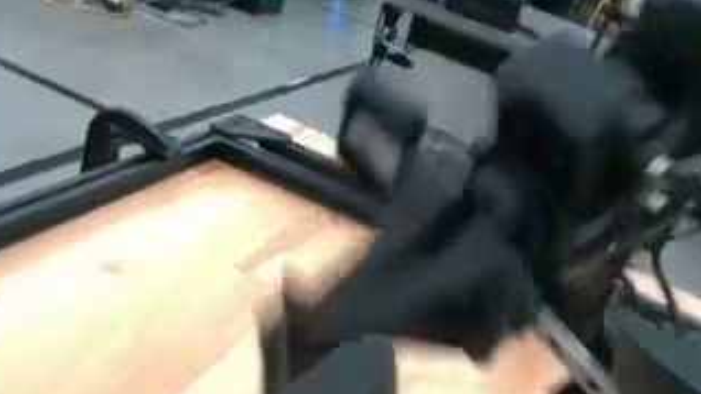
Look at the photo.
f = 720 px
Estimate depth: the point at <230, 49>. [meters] 4.142m
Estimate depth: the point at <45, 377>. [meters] 0.386m
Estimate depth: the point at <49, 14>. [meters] 3.772m
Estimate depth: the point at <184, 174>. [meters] 0.642m
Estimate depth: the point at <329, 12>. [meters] 5.716m
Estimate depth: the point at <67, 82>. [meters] 3.053m
